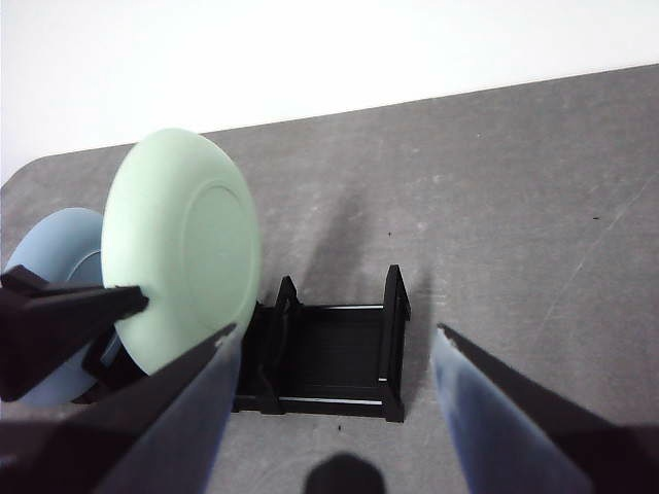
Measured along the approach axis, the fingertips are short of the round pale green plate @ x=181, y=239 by 0.186 metres.
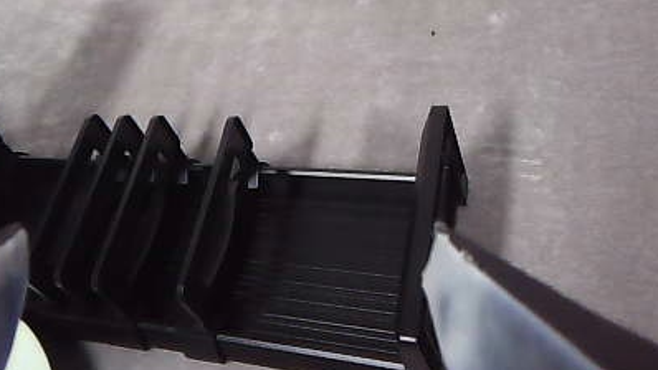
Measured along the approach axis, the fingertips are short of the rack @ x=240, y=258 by 0.249 metres.
